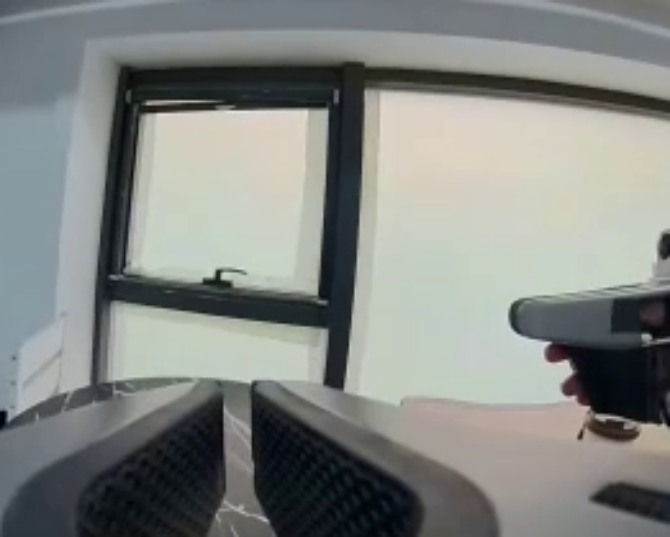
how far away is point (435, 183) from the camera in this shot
1447mm

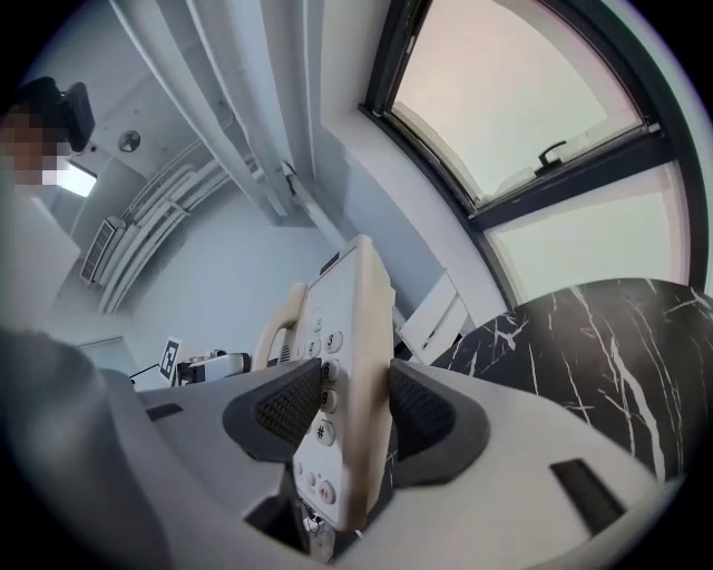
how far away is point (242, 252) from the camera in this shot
1648mm

